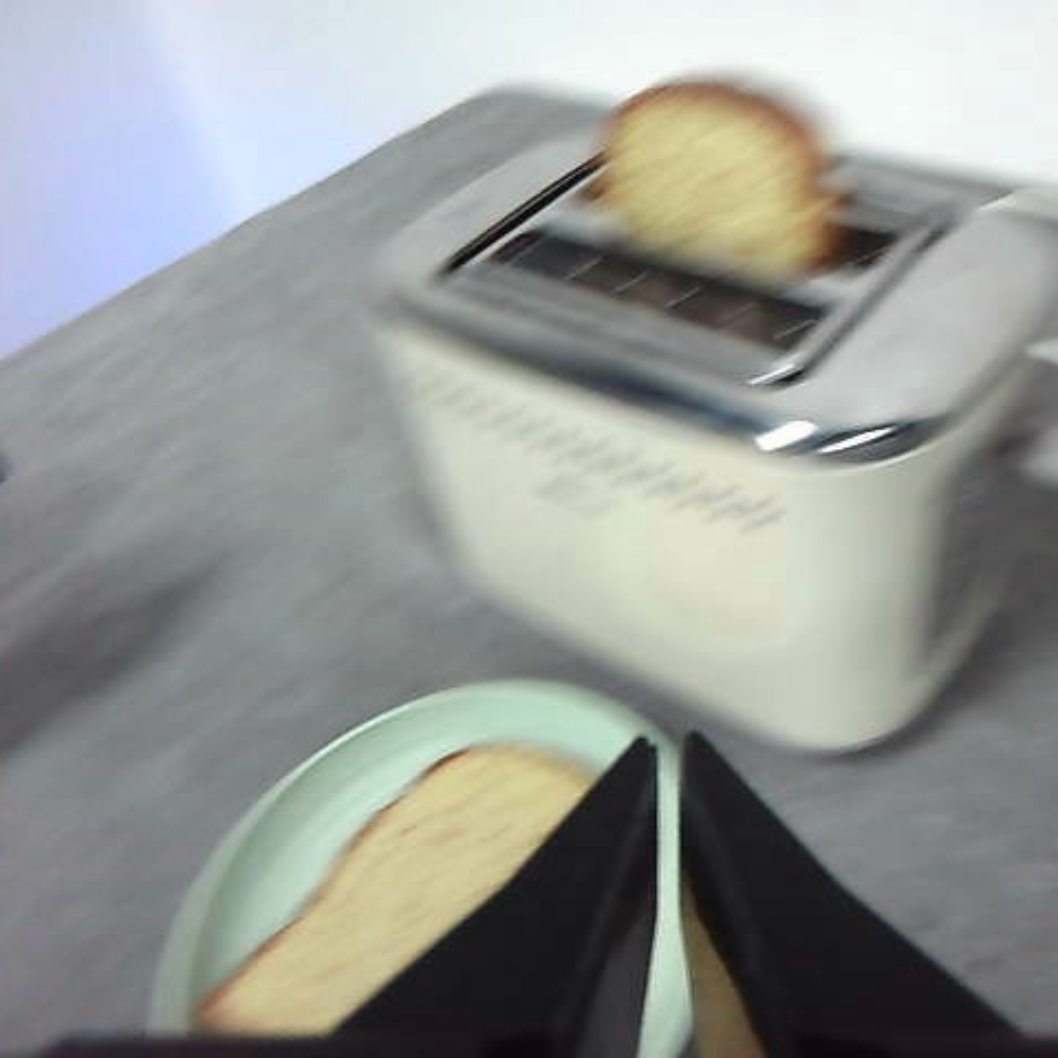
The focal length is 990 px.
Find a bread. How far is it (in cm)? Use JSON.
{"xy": [713, 170], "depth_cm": 36.5}
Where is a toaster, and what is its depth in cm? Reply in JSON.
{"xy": [726, 479], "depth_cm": 31.4}
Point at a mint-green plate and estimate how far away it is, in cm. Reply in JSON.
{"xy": [272, 860], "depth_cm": 41.4}
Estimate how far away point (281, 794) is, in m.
0.418
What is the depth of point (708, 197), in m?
0.370
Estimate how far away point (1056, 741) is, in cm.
41.1
